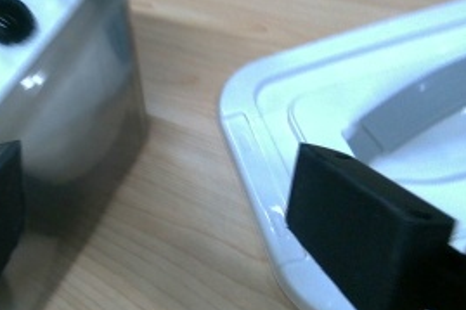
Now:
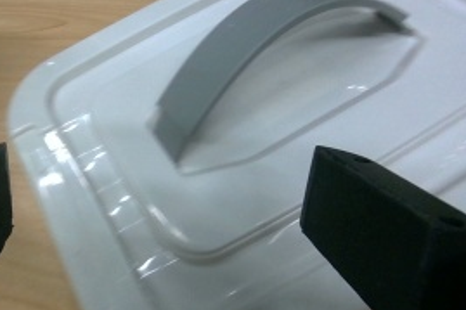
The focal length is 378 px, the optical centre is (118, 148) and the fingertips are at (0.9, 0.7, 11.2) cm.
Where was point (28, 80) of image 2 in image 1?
[238, 75]
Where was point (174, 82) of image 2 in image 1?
[381, 106]
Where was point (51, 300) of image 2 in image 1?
[244, 245]
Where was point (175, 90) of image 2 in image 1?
[382, 114]
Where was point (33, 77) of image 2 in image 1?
[243, 73]
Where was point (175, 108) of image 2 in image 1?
[377, 127]
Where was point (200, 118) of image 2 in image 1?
[400, 141]
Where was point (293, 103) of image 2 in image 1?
out of view
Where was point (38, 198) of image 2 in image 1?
[241, 168]
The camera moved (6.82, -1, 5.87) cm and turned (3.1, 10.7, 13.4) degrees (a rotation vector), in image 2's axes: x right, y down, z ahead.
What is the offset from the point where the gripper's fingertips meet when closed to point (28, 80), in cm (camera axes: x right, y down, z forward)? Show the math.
Match in image 1: (238, 75)
Lens distortion: small
Without the rotation = (238, 75) rotated by (-3.1, -10.7, -13.4) degrees = (147, 82)
Shift in x = 147 − 28 = 119 px
Pixels from centre = 147 − 118 = 29 px
Depth = (focal length × move right − pixels from centre × move ahead) / shift = (378 × 6.82 − 29 × 5.87) / 119 = (2577.96 − 170.23) / 119 = 2407.73 / 119 = 20.2 cm
Right of the camera = (x − centre x) × depth / focal length = (28 − 118) × 20.2 / 378 = -4.8 cm
Down from the camera = (y − centre y) × depth / focal length = (80 − 148) × 20.2 / 378 = -3.6 cm
Offset = (right, down, depth) − fingertips = (-4.8, -3.6, 20.2) − (0.9, 0.7, 11.2) = (-5.7, -4.3, 9.0) cm
Would the fingertips close on that exact spot? no
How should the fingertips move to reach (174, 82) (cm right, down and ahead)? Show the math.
Match in image 1: (381, 106)
Lens distortion: small
Without the rotation = (381, 106) rotated by (-3.1, -10.7, -13.4) degrees = (274, 84)
Shift in x = 274 − 174 = 100 px
Pixels from centre = 274 − 118 = 156 px
Depth = (focal length × move right − pixels from centre × move ahead) / shift = (378 × 6.82 − 156 × 5.87) / 100 = (2577.96 − 915.72) / 100 = 1662.24 / 100 = 16.6 cm
Right of the camera = (x − centre x) × depth / focal length = (174 − 118) × 16.6 / 378 = 2.5 cm
Down from the camera = (y − centre y) × depth / focal length = (82 − 148) × 16.6 / 378 = -2.9 cm
Offset = (right, down, depth) − fingertips = (2.5, -2.9, 16.6) − (0.9, 0.7, 11.2) = (1.6, -3.6, 5.4) cm
Would the fingertips close on that exact spot? no
